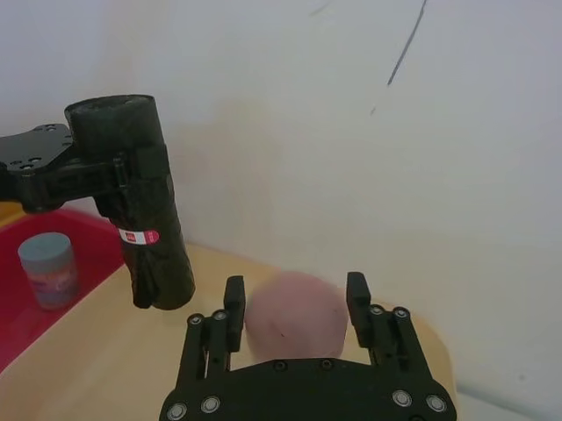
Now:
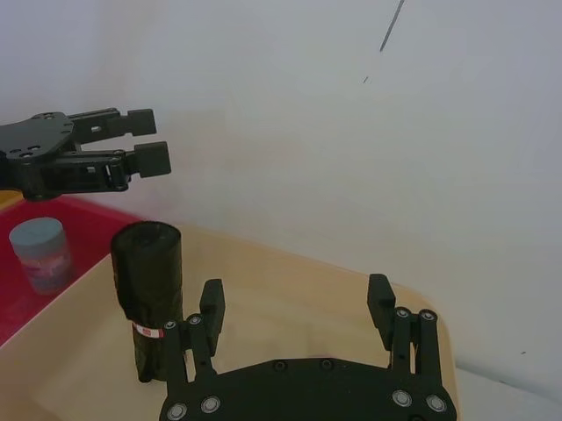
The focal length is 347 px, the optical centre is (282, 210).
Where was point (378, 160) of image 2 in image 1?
[382, 186]
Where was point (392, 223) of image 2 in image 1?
[396, 246]
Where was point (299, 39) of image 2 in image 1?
[309, 70]
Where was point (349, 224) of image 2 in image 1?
[353, 246]
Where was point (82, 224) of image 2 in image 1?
[88, 240]
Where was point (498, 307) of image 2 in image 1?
[498, 331]
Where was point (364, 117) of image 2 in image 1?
[370, 145]
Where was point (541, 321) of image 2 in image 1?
[540, 346]
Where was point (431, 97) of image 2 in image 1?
[435, 129]
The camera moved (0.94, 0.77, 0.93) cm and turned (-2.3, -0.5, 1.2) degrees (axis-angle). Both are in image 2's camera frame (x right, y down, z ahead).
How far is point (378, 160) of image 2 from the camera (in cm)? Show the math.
Match in image 1: (382, 186)
Lens distortion: small
Without the rotation = (382, 186) rotated by (2.3, 0.5, -1.2) degrees = (385, 170)
Disparity in y = 170 - 160 = 10 px
Pixels from centre = 170 - 210 = -40 px
Depth = (focal length * move down - pixels from centre * move ahead) / disparity = (347 * 0.77 - (-40) * 0.93) / 10 = (267.19 - (-37.2)) / 10 = 304.39 / 10 = 30.4 cm
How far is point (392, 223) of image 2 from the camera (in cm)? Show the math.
Match in image 1: (396, 246)
Lens distortion: small
Without the rotation = (396, 246) rotated by (2.3, 0.5, -1.2) degrees = (400, 230)
Disparity in x = 400 - 392 = 8 px, too small to triangulate
Depth: about 33.6 cm
